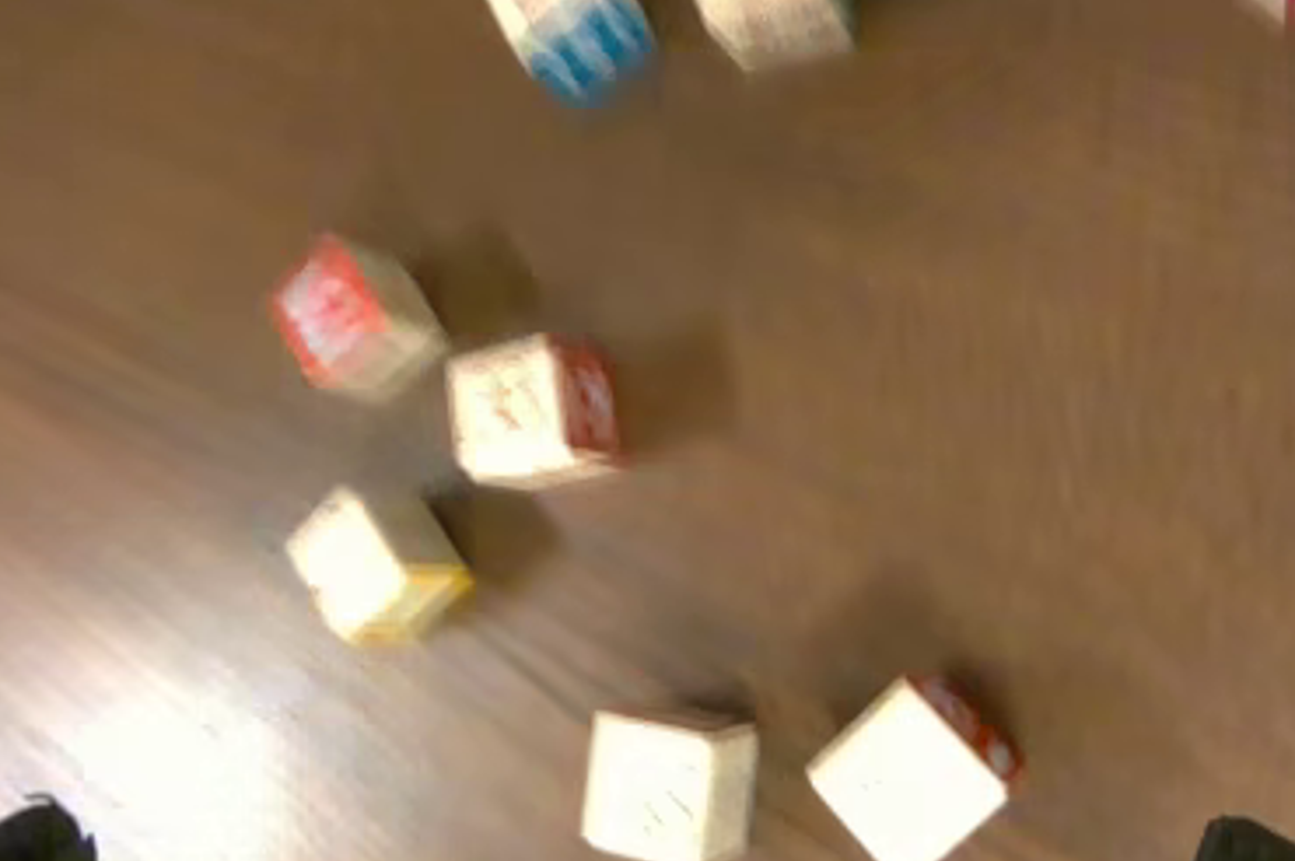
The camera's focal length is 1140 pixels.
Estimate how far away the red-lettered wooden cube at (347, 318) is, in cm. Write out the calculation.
Real span ~ 4.5 cm
Endpoints: (299, 270), (411, 381)
Span in the image = sqrt((411 - 299)**2 + (381 - 270)**2) = 158 px
Distance = focal length * real span / span in the image = 1140 * 4.5 / 158 = 32.5 cm
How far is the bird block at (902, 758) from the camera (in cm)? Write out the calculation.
Real span ~ 3.1 cm
Endpoints: (861, 714), (971, 832)
Span in the image = sqrt((971 - 861)**2 + (832 - 714)**2) = 161 px
Distance = focal length * real span / span in the image = 1140 * 3.1 / 161 = 22.0 cm
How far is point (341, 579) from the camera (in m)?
0.30
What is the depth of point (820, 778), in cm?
23.9
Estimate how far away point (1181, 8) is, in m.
0.25
